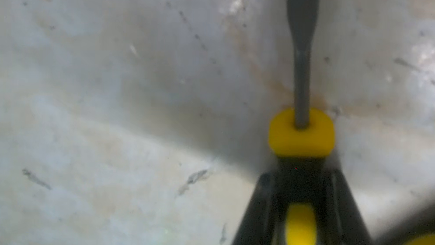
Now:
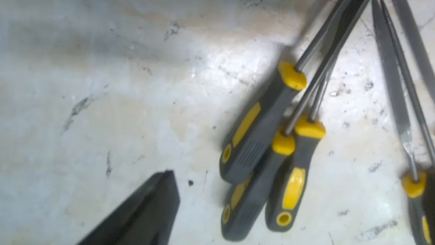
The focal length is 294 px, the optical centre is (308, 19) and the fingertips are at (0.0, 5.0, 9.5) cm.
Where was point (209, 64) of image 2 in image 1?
[371, 165]
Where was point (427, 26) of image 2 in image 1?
out of view
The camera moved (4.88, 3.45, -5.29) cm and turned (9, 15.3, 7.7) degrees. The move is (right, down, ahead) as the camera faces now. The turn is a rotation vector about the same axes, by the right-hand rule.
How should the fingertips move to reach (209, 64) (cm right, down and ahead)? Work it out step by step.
Match in image 1: (371, 165)
Lens distortion: small
Corrected for the turn = (371, 165) rotated by (-9, -15.3, -7.7) degrees = (317, 217)
Parallax in y = 217 - 64 = 153 px
Pixels from centre = 217 - 19 = 198 px
Depth = (focal length · move down - pixels from centre · move ahead) / parallax = (294 · 3.45 - 198 · (-5.29)) / 153 = (1014.3 - (-1047.42)) / 153 = 2061.72 / 153 = 13.5 cm
Right of the camera ≈ -4.5 cm
Down from the camera ≈ 1.9 cm
From the fingertips = (right, down, depth) - fingertips = (-4.5, 1.9, 13.5) - (0.0, 5.0, 9.5) = (-4.5, -3.1, 4.0) cm
Between the fingers? no
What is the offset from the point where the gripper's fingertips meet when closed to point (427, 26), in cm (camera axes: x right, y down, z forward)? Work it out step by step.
Match in image 1: out of view, so can't triangulate
Estimated depth ≈ 15.6 cm
Right of the camera = (x - centre x) · depth / focal length = (427 - 308) · 15.6 / 294 = 6.3 cm
Down from the camera = (y - centre y) · depth / focal length = (26 - 19) · 15.6 / 294 = 0.4 cm
From the fingertips = (right, down, depth) - fingertips = (6.3, 0.4, 15.6) - (0.0, 5.0, 9.5) = (6.3, -4.6, 6.1) cm
Between the fingers? no
